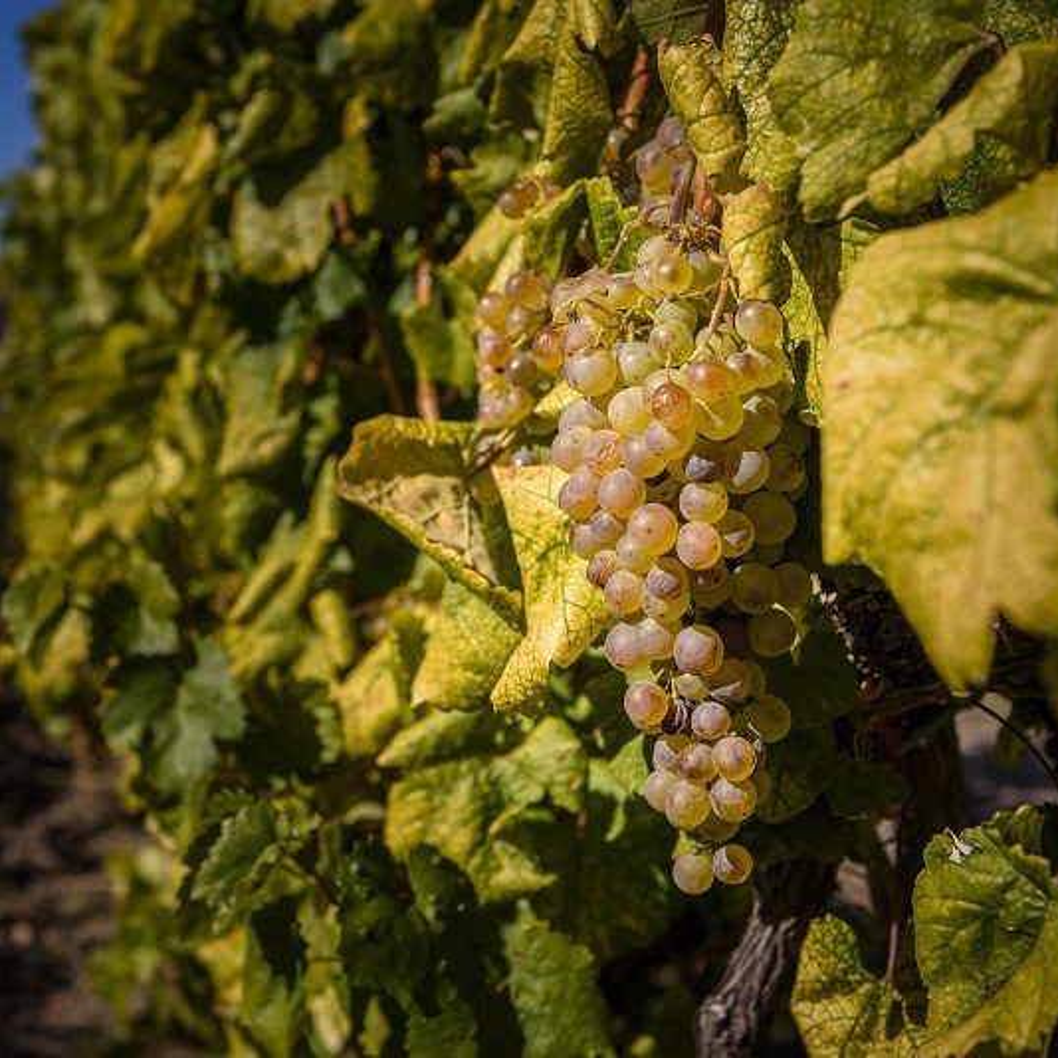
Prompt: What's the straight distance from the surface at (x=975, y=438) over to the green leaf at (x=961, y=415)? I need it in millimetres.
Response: 7mm

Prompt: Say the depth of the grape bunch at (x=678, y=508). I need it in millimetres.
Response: 343mm

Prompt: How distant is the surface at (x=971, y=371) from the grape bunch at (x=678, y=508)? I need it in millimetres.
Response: 102mm

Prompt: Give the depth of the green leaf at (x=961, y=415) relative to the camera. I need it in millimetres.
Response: 253mm

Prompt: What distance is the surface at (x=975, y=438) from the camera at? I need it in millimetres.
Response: 248mm

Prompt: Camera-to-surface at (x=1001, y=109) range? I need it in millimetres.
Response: 278mm

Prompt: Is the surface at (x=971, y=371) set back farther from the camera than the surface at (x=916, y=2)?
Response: No

